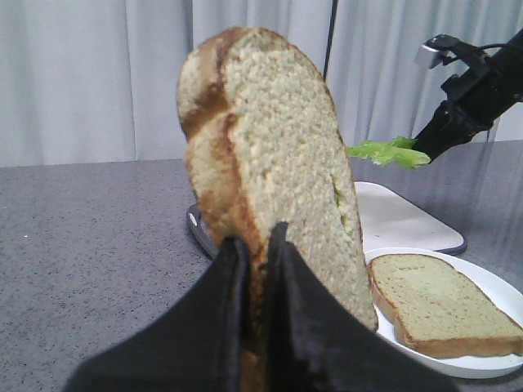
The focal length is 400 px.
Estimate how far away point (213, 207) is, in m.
0.115
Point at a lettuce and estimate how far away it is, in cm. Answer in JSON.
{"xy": [396, 150], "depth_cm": 52.6}
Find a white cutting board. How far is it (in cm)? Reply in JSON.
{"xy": [393, 222], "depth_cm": 59.0}
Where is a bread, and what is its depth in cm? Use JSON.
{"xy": [444, 318], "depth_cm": 36.7}
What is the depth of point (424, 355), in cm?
32.7
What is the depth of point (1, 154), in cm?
72.5
